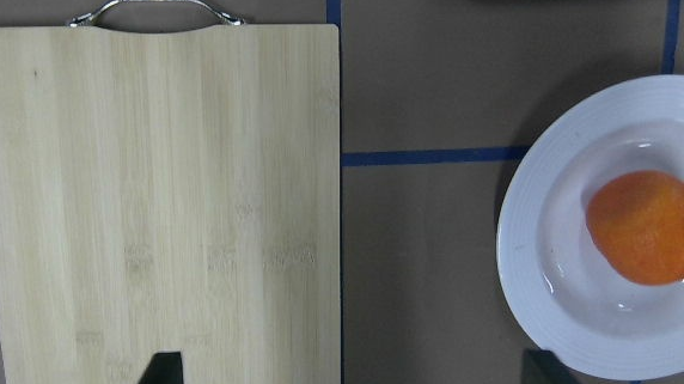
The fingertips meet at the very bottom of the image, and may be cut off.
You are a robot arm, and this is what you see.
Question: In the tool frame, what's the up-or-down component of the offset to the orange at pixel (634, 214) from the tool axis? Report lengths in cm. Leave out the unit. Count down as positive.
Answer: -0.4

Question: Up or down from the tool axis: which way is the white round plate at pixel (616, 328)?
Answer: down

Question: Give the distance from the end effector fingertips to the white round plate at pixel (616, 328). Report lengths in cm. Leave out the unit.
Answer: 33.7

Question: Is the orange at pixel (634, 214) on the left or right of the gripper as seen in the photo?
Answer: right

